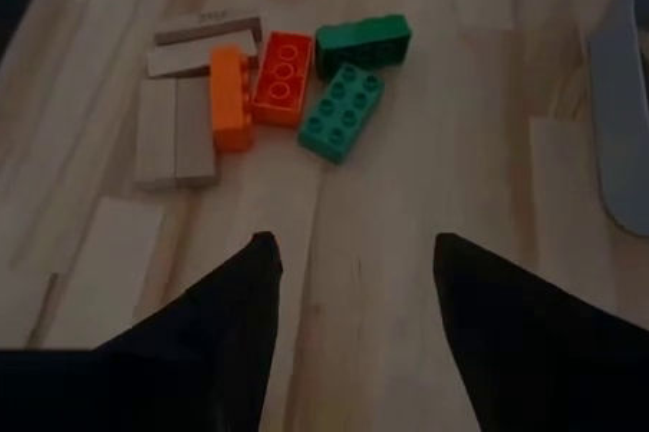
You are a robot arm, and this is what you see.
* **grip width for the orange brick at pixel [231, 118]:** 2 centimeters
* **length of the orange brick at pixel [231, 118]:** 7 centimeters
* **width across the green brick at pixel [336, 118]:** 3 centimeters
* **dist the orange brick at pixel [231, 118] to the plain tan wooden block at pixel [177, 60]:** 7 centimeters
